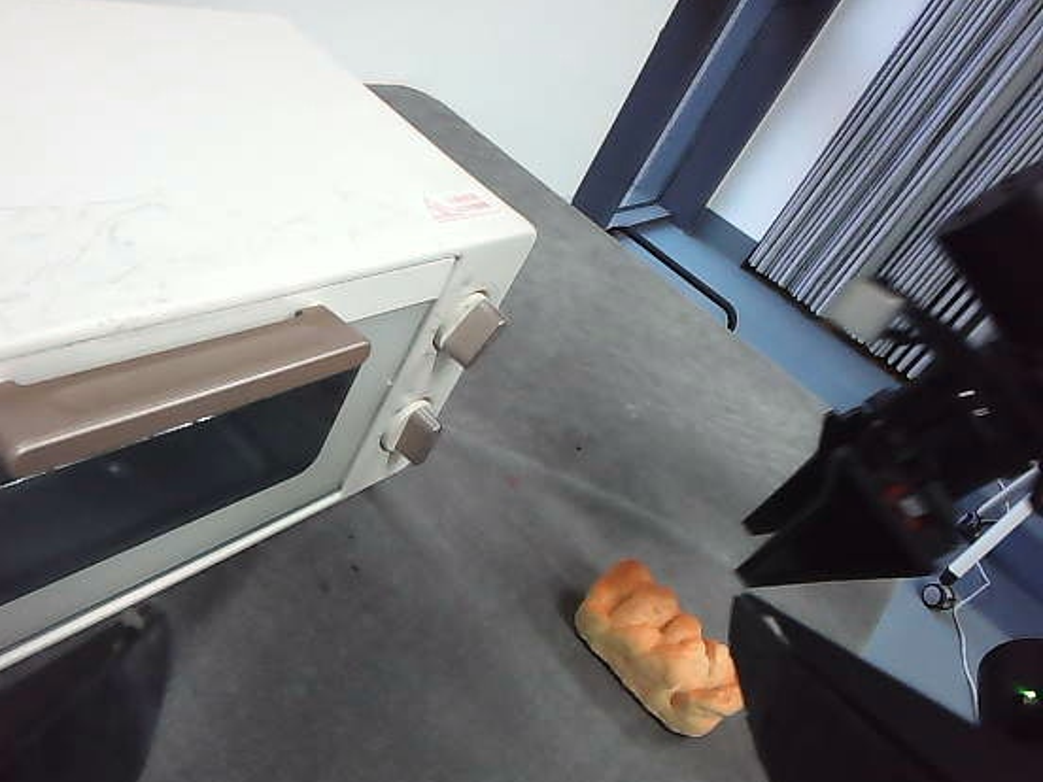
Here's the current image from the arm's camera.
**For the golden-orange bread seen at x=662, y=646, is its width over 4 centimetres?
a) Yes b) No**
a)

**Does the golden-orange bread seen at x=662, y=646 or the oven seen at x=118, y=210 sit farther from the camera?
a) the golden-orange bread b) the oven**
a)

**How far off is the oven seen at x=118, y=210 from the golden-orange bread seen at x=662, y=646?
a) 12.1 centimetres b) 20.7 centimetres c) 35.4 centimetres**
c)

